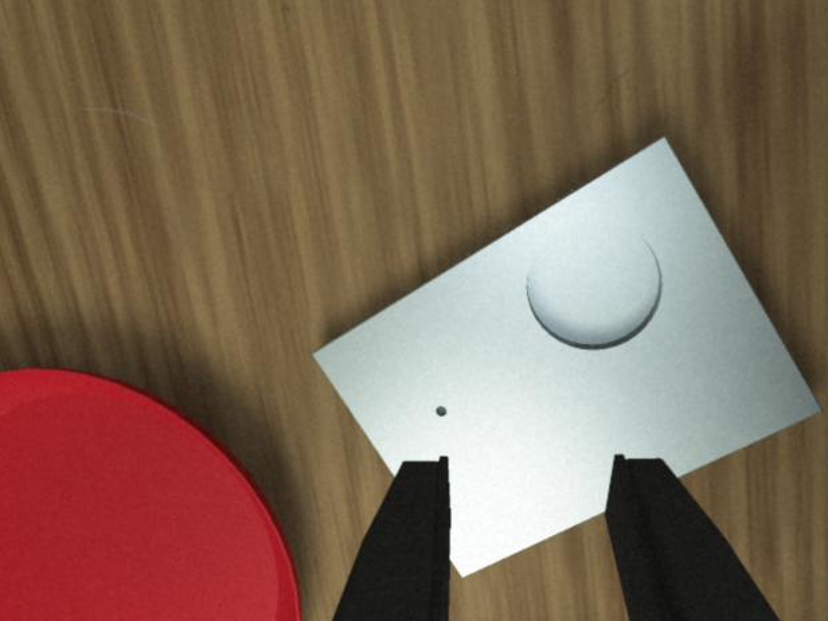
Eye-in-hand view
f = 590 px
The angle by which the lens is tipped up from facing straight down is 19 degrees.
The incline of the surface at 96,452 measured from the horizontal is 0 degrees.
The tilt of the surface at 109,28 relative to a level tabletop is 0 degrees.
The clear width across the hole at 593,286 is 5 cm.
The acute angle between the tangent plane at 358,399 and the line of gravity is 90 degrees.
